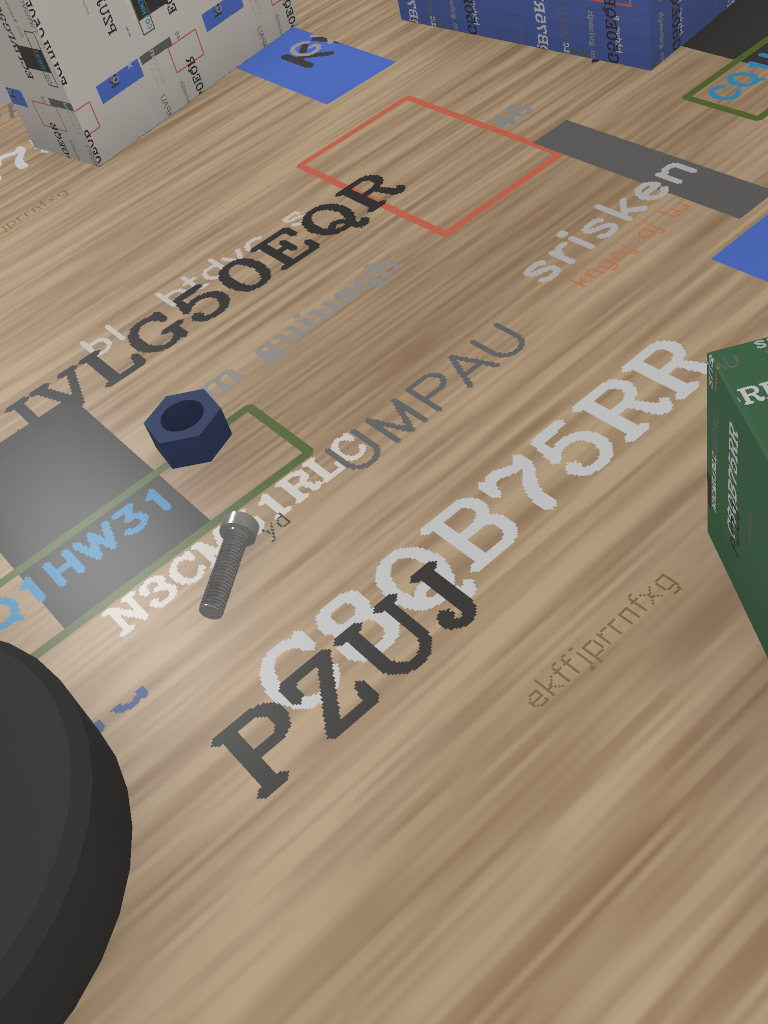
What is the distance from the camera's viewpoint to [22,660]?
0.310m

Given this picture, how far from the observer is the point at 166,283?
0.487 metres

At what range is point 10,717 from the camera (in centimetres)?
29.6

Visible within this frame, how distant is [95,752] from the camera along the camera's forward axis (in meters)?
0.293

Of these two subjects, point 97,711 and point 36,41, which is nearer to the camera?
point 97,711

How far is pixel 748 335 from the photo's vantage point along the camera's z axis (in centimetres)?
38.5

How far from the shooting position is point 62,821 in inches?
10.67

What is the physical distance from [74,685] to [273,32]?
17.17 inches

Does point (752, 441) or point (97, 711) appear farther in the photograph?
point (97, 711)

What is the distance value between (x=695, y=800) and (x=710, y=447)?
0.094 meters

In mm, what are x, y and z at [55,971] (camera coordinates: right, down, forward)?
(-78, 109, 261)

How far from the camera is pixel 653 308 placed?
40.5cm

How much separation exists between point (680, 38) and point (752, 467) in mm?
341

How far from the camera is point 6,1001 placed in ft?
0.818

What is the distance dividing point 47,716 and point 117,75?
15.32 inches

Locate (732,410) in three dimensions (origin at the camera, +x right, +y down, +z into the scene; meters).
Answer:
(0.086, -0.025, 0.271)

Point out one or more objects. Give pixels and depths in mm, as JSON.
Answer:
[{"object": "bolt", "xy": [228, 561], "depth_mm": 353}]

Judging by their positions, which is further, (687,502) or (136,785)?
(687,502)
